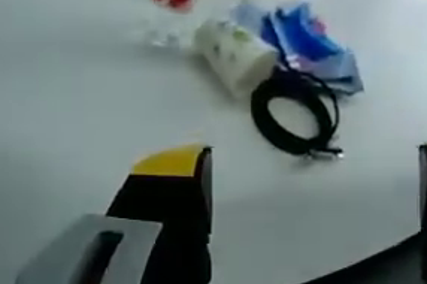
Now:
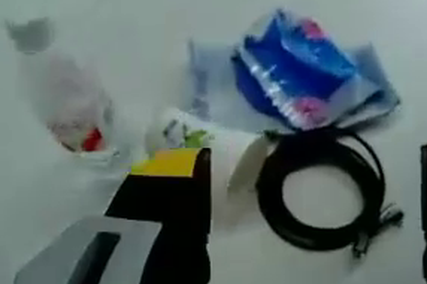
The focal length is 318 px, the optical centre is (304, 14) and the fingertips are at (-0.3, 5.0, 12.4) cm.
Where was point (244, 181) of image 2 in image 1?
[248, 84]
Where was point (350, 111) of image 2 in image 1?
[328, 79]
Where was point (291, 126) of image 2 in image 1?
[288, 67]
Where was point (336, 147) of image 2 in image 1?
[312, 93]
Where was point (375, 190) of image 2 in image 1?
[328, 129]
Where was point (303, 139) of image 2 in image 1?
[291, 79]
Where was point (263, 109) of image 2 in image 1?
[276, 48]
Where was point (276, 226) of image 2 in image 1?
[258, 122]
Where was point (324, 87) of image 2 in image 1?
[317, 54]
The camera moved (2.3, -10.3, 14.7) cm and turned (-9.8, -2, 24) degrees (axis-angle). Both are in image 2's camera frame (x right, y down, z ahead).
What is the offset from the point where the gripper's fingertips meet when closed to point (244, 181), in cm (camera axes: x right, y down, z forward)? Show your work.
In image 1: (248, 84)
Lens distortion: too large to triangulate
Depth by eye ~ 22.3 cm
Right of the camera ~ -4.8 cm
Down from the camera ~ 13.2 cm
From the fingertips = (right, down, depth) - fingertips = (-4.8, 13.2, 22.3) - (-0.3, 5.0, 12.4) = (-4.5, 8.2, 9.9) cm
Would closing now pinch that exact spot? no
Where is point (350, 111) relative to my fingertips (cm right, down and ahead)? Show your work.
In image 1: (328, 79)
Lens distortion: small
Without the rotation = (328, 79) rotated by (9.8, 2, -24) degrees = (351, 8)
Disparity in y = 8 - 111 = -103 px
Pixels from centre = 8 - 14 = -6 px
Depth = (focal length * move down - pixels from centre * move ahead) / disparity = (318 * (-10.3) - (-6) * 14.7) / (-103) = (-3275.4 - (-88.2)) / (-103) = -3187.2 / (-103) = 30.9 cm
Right of the camera ~ 4.6 cm
Down from the camera ~ 9.8 cm
From the fingertips = (right, down, depth) - fingertips = (4.6, 9.8, 30.9) - (-0.3, 5.0, 12.4) = (4.9, 4.8, 18.5) cm
Would closing now pinch that exact spot? no
